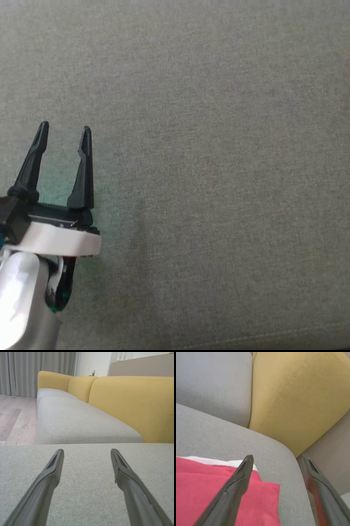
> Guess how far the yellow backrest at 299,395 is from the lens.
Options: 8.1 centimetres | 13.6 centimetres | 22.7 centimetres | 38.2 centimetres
38.2 centimetres
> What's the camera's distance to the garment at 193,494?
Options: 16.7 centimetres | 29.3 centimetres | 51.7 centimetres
16.7 centimetres
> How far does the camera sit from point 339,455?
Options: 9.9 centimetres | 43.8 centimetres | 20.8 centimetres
43.8 centimetres
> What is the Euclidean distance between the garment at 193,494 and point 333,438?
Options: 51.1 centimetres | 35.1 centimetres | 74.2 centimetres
51.1 centimetres
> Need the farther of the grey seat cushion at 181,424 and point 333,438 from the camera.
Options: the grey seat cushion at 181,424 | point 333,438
point 333,438
